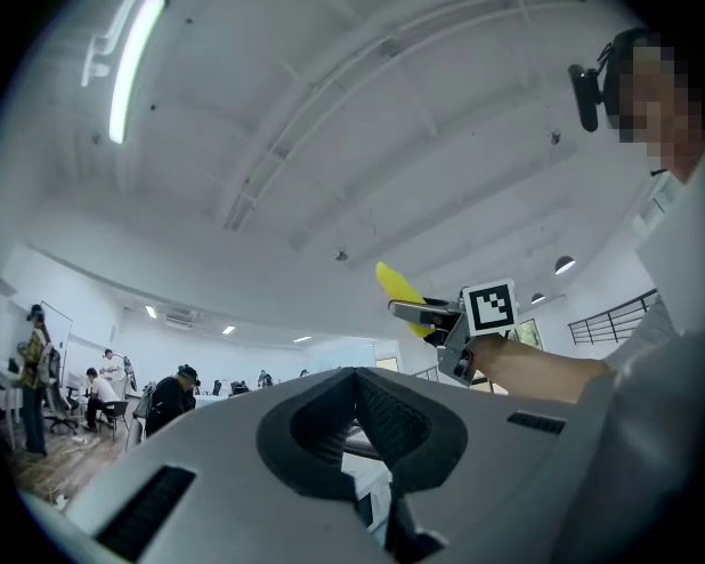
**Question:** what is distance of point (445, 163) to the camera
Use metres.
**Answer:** 1.983

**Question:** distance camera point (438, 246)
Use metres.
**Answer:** 3.545

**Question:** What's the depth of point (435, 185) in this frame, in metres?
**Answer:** 2.314

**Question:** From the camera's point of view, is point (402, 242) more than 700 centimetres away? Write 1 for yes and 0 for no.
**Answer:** 0

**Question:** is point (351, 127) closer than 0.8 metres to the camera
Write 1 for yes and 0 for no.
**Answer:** 0

